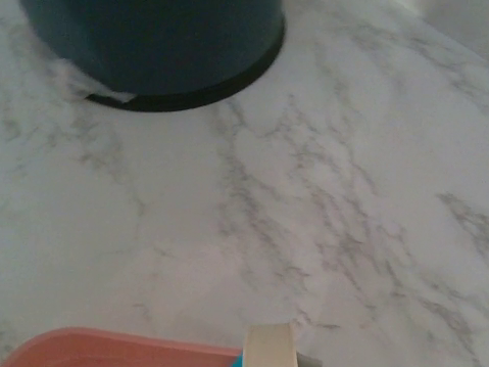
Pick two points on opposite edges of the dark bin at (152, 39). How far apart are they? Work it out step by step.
True size ≈ 19.2 cm
Edges: (51, 50), (280, 50)
Size in pixels = 280 − 51 = 229 px
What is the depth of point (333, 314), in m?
0.262
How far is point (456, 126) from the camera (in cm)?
34.7
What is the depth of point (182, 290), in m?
0.265
